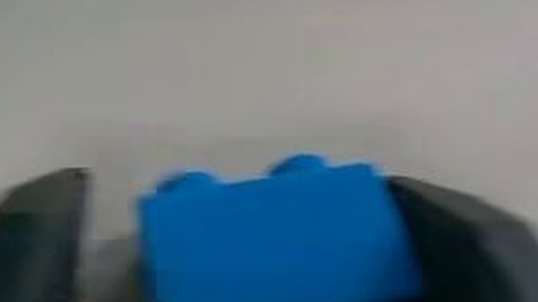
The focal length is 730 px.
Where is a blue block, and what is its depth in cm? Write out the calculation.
Pixel: (286, 262)
Edges: (147, 283), (405, 231)
Size in pixels = √((405 − 147)² + (283 − 231)²) = 263 px
Actual size ≈ 3.2 cm
Depth = focal length × actual size / size in pixels = 730 × 3.2 / 263 = 8.9 cm
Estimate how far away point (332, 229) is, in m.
0.09
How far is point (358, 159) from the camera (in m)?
0.11
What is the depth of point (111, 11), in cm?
12.9
